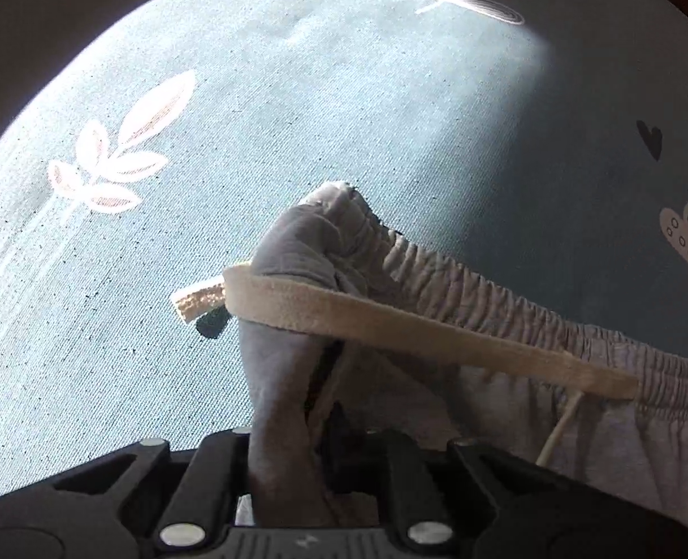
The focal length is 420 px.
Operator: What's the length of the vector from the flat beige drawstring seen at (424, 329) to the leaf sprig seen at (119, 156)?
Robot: approx 20.6 centimetres
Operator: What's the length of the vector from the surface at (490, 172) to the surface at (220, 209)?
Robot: approx 16.1 centimetres
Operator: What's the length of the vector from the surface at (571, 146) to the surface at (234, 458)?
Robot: approx 29.2 centimetres
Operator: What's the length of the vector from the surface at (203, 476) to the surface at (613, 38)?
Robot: approx 49.9 centimetres
